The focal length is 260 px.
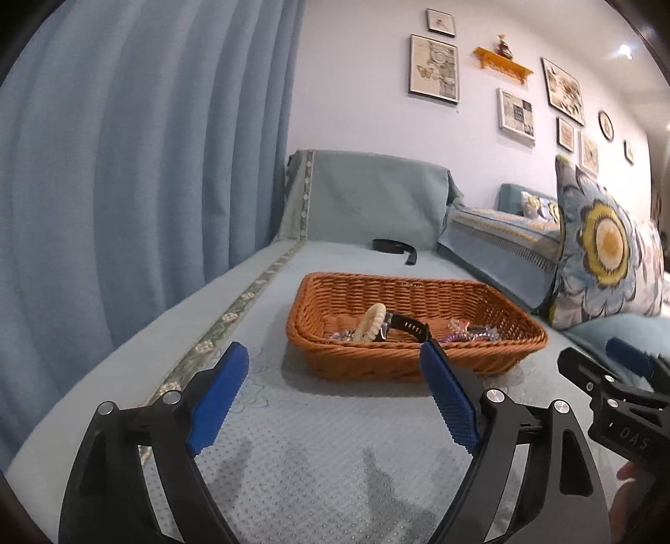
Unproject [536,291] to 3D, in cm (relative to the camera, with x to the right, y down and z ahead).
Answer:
(49.3, 3.5, 48.5)

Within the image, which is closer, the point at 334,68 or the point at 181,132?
the point at 181,132

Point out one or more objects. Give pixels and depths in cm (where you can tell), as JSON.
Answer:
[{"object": "quilted blue sofa cover", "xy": [318, 439], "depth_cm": 17.5}, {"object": "cream beaded bracelet", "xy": [371, 322]}, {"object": "basket", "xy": [414, 356]}, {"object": "black watch", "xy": [404, 327], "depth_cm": 29.8}, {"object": "black strap", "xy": [396, 247], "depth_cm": 105.3}]

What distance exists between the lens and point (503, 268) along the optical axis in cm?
64.1

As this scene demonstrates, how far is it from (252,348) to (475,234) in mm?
882

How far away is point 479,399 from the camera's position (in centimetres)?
6.6

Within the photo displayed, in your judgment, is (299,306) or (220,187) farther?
(220,187)

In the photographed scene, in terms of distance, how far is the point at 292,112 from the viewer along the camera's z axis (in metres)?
1.208

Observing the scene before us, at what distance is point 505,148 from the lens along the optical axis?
1183 mm

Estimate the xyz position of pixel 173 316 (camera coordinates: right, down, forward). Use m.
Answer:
(-0.265, 0.066, 0.361)

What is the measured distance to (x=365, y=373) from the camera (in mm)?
239

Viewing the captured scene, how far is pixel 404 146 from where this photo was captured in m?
1.238

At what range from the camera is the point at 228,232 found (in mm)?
726

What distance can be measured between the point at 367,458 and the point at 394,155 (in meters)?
1.385

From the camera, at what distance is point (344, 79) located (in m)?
1.137

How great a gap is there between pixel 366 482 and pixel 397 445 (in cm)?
4.4

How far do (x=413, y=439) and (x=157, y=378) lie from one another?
0.854ft

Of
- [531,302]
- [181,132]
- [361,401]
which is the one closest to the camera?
[361,401]
